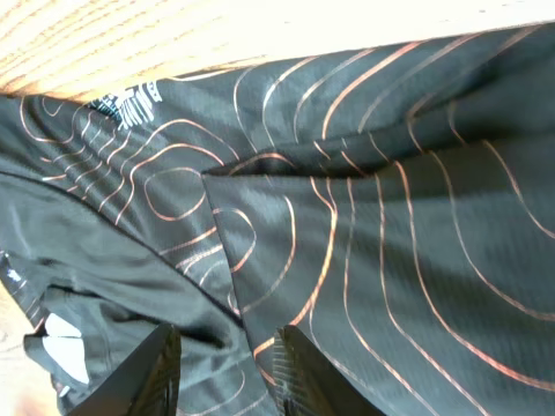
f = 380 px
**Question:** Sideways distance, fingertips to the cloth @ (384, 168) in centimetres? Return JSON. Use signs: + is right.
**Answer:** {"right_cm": 5.6}

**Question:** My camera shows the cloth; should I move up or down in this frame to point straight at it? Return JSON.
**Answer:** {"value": "up"}

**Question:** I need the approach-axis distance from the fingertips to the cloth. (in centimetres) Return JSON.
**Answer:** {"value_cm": 5.4}

